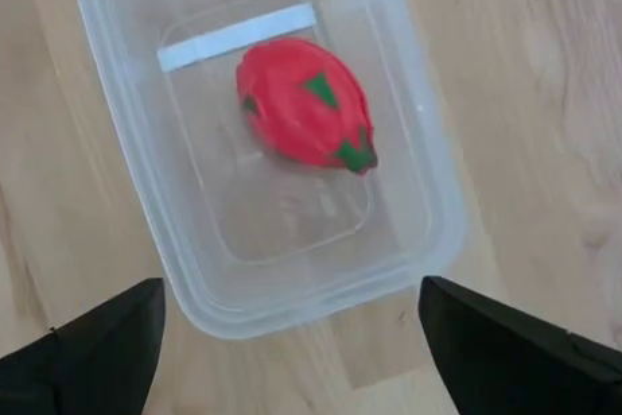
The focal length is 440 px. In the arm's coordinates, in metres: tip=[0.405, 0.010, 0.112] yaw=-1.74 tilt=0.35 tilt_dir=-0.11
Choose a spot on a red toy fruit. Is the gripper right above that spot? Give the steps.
Red toy fruit: pixel (303, 99)
Where the gripper would land: (275, 255)
Error right in the image ≈ 0.010 m
Error up in the image ≈ 0.068 m
Image right, in the arm's axes = (cos(yaw), sin(yaw)) = (cos(-1.74), sin(-1.74)) = (-0.168, -0.986)
Image up, in the arm's axes = (-sin(yaw), cos(yaw)) = (0.986, -0.168)
Move = error right · image right + error up · image up = 0.010 · (-0.168, -0.986) + 0.068 · (0.986, -0.168) = (0.065, -0.021) m
Goal = tip + move = (0.405, 0.010) + (0.065, -0.021) = (0.470, -0.011) m
Length of the move = √(0.065² + (-0.021)²) = 0.068 m
Lined up (within 0.02 m)? 0.068 ≥ 0.02, so no
